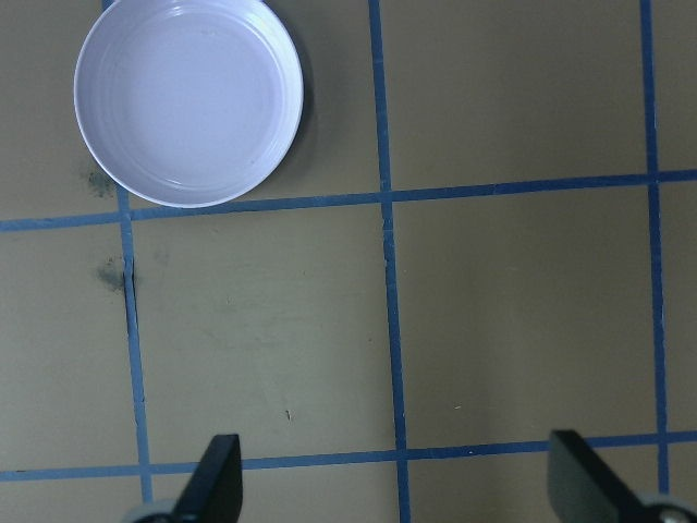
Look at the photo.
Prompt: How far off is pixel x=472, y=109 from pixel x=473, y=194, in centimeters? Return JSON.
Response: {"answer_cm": 7.6}

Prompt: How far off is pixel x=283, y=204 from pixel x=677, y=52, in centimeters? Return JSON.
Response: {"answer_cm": 37.9}

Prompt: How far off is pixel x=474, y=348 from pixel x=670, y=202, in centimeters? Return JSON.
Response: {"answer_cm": 22.0}

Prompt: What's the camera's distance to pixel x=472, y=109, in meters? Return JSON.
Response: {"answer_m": 0.454}

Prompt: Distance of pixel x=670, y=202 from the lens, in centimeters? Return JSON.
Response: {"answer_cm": 45.4}

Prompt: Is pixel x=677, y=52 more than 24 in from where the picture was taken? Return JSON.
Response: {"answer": false}

